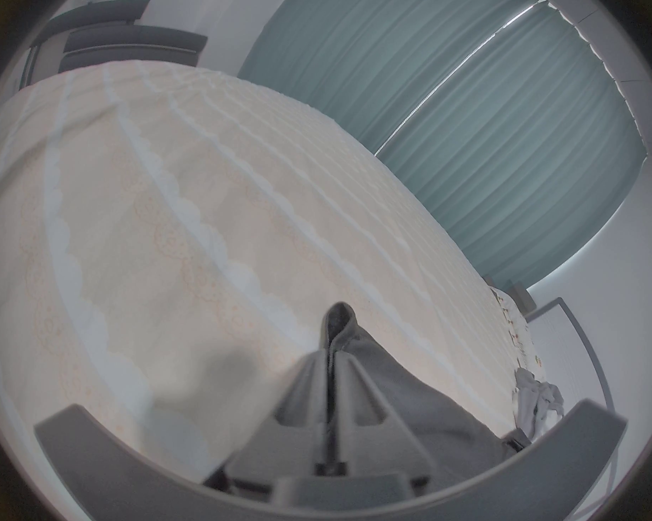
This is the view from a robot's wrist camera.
- Could you check if pixel (216, 135) is closer to the camera than 10 cm? Write 1 for yes and 0 for no.
- 0
- For this photo, is pixel (385, 300) or pixel (224, 413) closer to the camera?
- Pixel (224, 413)
- In terms of depth, which comes first from the camera: pixel (257, 161) or pixel (201, 337)?
- Pixel (201, 337)
- Which of pixel (199, 362) and pixel (454, 322) is at the front, depth-wise?
- Pixel (199, 362)
